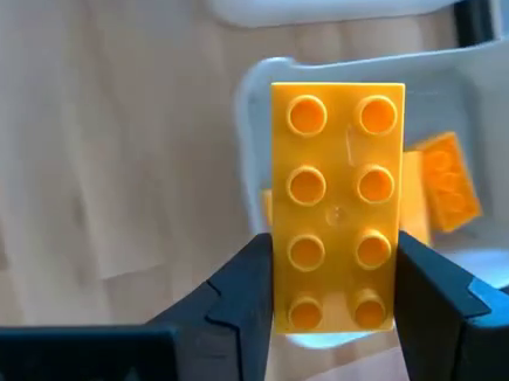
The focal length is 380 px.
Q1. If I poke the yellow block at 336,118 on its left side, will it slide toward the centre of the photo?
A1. no

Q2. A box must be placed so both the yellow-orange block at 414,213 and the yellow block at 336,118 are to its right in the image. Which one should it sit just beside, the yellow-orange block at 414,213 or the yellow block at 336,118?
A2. the yellow block

